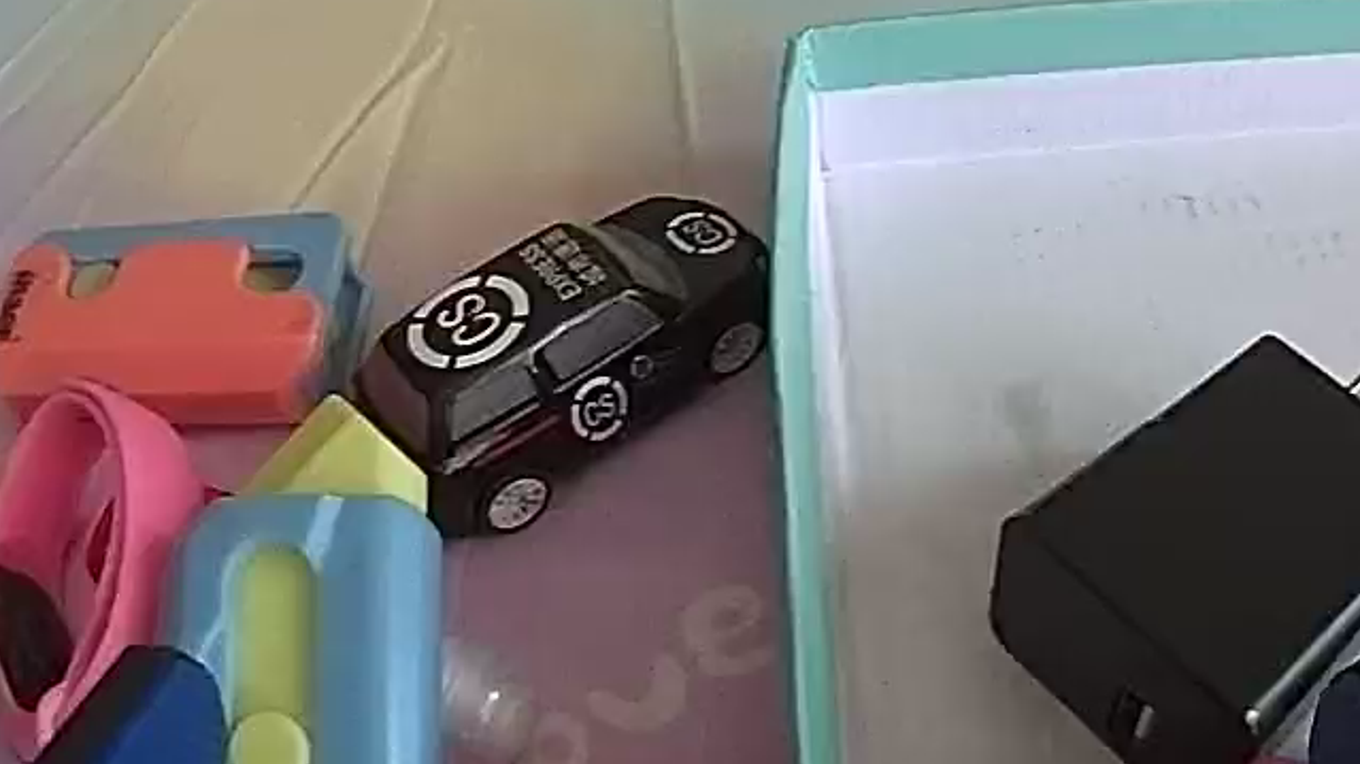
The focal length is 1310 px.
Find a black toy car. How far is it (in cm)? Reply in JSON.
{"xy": [584, 333], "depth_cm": 19.3}
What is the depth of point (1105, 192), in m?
0.229
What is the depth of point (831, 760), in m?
0.143
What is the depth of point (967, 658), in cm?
17.2
